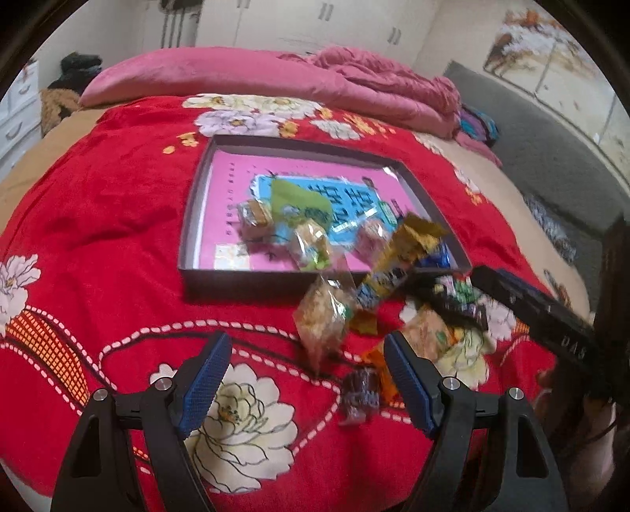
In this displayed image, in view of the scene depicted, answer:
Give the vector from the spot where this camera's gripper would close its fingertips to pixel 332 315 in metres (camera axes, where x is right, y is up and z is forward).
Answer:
(0.014, 0.006, 0.020)

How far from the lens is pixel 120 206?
196 millimetres

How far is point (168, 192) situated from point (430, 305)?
0.296 meters

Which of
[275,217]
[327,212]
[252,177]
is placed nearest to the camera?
[275,217]

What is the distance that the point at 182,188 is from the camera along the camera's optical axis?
23.4cm

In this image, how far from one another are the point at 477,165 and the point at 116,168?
3.832ft

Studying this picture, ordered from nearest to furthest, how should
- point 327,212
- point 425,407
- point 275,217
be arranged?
point 425,407, point 275,217, point 327,212

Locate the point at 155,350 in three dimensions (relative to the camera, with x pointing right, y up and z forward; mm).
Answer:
(-102, -53, 131)

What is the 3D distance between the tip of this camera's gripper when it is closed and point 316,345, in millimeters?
22

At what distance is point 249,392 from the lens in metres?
0.142

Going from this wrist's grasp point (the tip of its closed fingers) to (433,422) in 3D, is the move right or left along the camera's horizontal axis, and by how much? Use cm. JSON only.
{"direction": "right", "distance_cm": 4.0}

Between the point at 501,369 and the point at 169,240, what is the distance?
1.205 feet

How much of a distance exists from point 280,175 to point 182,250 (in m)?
0.179

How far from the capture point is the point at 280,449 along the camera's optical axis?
0.121m

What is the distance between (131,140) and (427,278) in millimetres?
453

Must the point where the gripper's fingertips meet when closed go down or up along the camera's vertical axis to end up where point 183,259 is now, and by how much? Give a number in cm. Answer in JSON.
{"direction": "up", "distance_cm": 4.3}

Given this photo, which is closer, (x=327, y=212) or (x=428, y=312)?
(x=428, y=312)

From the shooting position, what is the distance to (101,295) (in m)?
0.138

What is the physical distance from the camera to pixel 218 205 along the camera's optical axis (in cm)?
23.5

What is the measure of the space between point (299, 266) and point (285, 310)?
0.039 m

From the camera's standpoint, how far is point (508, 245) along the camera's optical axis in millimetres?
359

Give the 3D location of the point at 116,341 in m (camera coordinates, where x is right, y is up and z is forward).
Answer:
(-0.131, -0.048, 0.120)

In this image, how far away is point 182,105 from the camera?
1.204 ft

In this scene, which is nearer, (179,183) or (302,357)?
(302,357)

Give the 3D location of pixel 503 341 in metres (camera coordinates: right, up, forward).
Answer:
(0.232, -0.086, 0.215)

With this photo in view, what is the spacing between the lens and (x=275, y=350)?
0.546 feet

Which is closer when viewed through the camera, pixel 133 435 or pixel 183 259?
pixel 133 435
